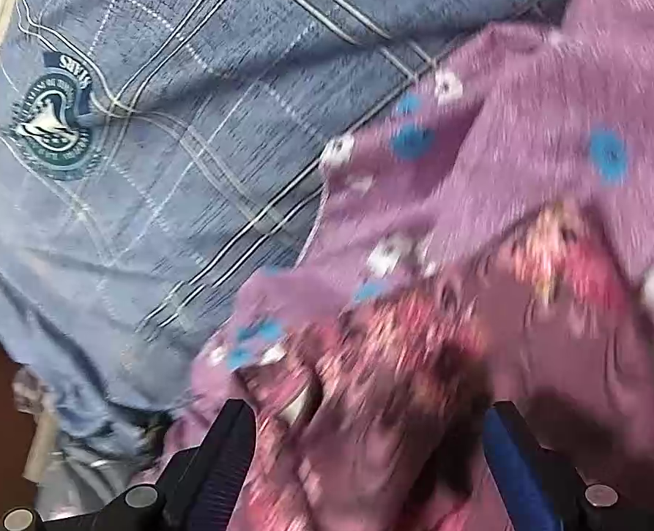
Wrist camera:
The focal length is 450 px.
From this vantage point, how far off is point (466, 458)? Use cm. 13.3 cm
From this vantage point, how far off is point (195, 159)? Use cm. 33.6 cm
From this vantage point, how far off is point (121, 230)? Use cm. 40.3 cm
